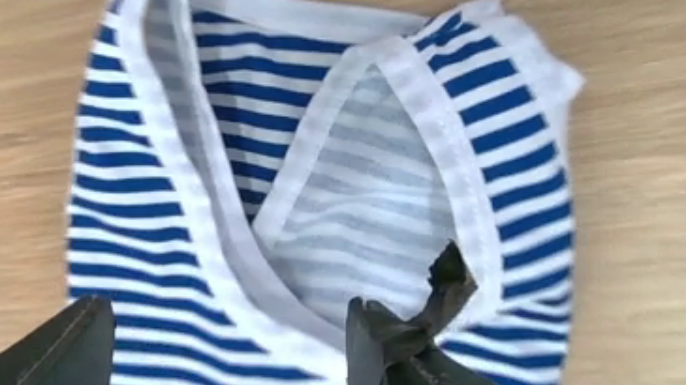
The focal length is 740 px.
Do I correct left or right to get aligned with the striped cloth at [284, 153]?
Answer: Going by the photo, right.
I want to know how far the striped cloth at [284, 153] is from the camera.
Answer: That's 25.6 centimeters.
